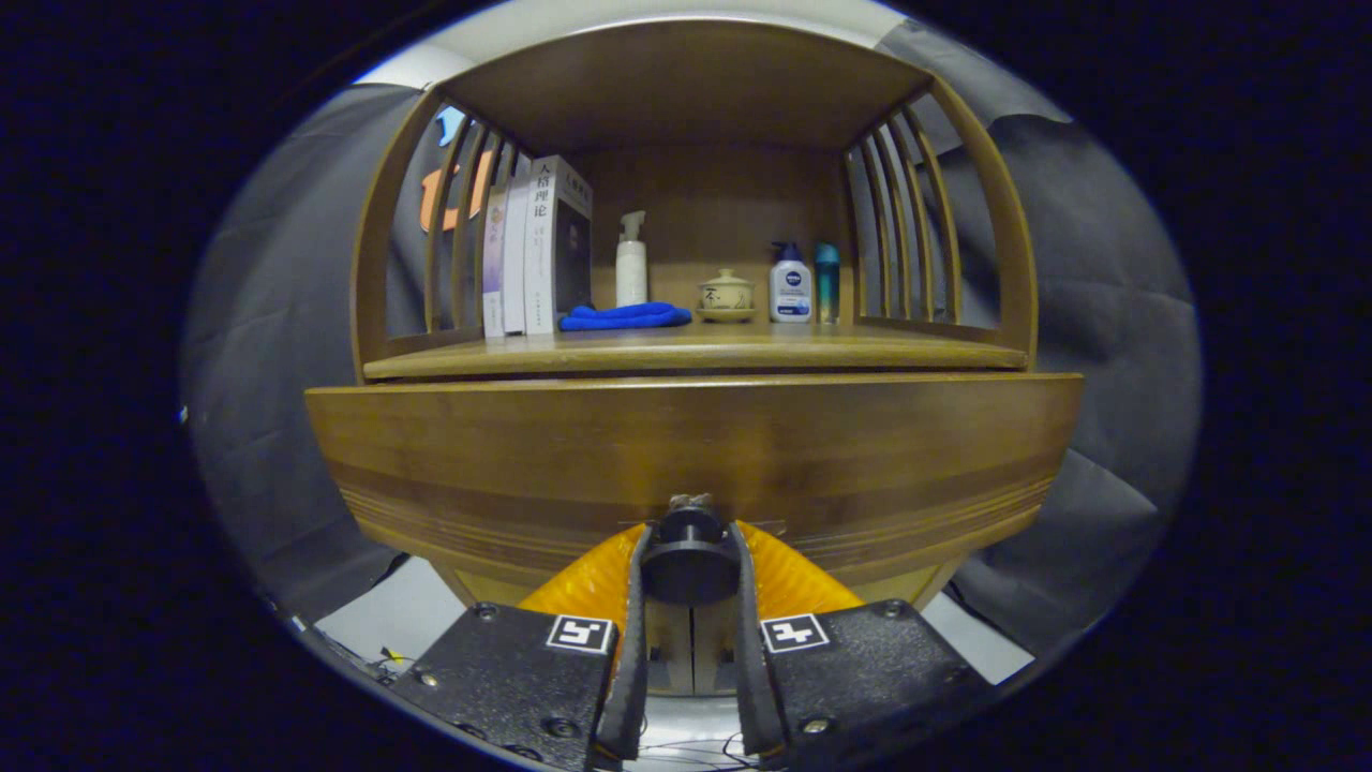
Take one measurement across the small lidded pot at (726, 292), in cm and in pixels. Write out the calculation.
Real span ≈ 7.1 cm
Edge pixels: (700, 295), (752, 295)
Span in the image = 752 - 700 = 52 px
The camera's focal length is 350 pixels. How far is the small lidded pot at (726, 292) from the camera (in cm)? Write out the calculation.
Distance from the camera = focal length · real span / span in the image = 350 · 7.1 / 52 = 47.8 cm
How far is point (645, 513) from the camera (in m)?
0.15
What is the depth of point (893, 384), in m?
0.14
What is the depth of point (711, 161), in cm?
44.2
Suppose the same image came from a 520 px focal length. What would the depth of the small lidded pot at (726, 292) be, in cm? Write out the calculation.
Distance from the camera = focal length · real span / span in the image = 520 · 7.1 / 52 = 71.0 cm
